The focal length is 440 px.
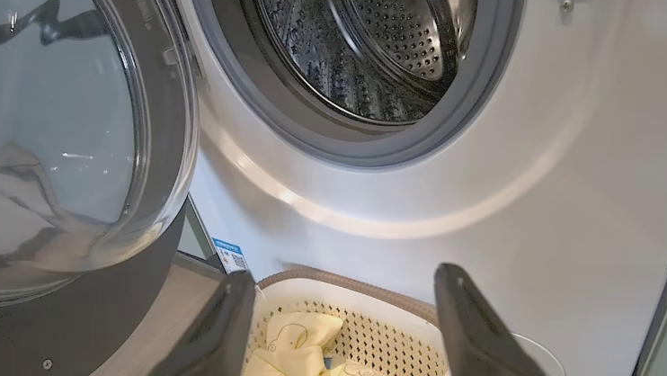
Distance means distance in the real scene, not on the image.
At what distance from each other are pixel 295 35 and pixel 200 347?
60.1cm

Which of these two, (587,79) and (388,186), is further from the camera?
(388,186)

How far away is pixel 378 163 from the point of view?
0.45 meters

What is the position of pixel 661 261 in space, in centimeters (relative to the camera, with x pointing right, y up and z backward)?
(24.7, -5.5, -31.8)

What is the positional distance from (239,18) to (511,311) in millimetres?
419

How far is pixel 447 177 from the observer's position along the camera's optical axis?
1.342 ft

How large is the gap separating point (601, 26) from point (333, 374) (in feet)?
1.52

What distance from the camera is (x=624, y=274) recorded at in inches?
13.42

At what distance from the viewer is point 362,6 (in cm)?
68.0

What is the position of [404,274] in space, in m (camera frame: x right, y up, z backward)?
(0.079, -0.099, -0.495)

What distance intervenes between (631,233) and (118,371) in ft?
2.46

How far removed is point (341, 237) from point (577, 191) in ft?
0.88

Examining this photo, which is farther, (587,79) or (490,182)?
(490,182)

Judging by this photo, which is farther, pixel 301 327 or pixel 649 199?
pixel 301 327

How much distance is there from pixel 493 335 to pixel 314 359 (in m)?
0.50

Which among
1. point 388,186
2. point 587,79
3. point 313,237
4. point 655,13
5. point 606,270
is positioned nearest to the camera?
point 655,13

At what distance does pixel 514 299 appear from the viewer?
0.42 metres

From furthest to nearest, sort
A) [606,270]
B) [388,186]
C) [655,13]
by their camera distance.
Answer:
[388,186], [606,270], [655,13]

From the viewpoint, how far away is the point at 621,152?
0.968ft

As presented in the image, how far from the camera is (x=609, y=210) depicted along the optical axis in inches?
12.67

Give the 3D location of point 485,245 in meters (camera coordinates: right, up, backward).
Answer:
(0.141, -0.053, -0.405)

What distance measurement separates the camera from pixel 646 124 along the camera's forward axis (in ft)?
0.91

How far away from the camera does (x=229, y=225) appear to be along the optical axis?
656mm
